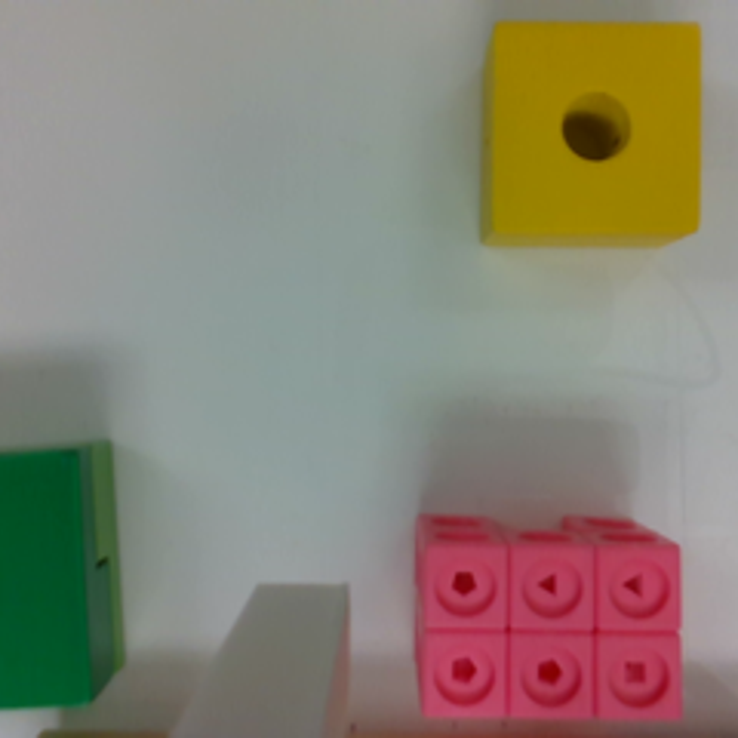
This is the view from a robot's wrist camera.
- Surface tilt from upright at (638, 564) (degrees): 79 degrees
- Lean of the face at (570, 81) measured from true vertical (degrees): 85 degrees
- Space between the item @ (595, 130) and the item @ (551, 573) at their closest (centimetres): 7.0 cm
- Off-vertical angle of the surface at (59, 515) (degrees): 88 degrees
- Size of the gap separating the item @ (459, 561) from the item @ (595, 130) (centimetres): 6.9 cm
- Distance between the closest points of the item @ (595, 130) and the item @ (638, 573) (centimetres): 7.0 cm
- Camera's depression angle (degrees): 90 degrees
